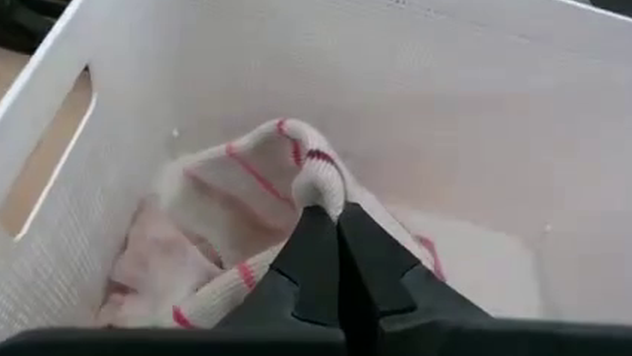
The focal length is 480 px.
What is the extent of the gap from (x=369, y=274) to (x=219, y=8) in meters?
0.244

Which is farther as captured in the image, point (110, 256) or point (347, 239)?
point (110, 256)

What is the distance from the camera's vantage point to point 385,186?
0.400m

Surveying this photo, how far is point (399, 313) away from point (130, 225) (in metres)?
0.284

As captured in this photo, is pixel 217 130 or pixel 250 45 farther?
pixel 217 130

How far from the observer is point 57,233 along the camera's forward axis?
20.6 cm

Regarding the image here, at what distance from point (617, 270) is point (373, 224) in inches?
12.92

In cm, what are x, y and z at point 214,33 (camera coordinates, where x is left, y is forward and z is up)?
(6.4, 29.4, 9.1)

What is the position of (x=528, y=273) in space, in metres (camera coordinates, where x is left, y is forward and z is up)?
(-0.175, 0.420, -0.078)

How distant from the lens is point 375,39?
28.8 cm

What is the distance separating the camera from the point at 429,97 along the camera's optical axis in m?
0.322

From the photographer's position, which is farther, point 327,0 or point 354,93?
point 354,93

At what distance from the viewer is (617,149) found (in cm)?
33.9

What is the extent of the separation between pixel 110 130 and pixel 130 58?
0.039m

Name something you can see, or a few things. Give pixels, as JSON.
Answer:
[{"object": "striped cloth", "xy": [313, 192]}]

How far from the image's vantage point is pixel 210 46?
11.87 inches

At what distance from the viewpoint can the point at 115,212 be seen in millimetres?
282

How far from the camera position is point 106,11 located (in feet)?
0.661
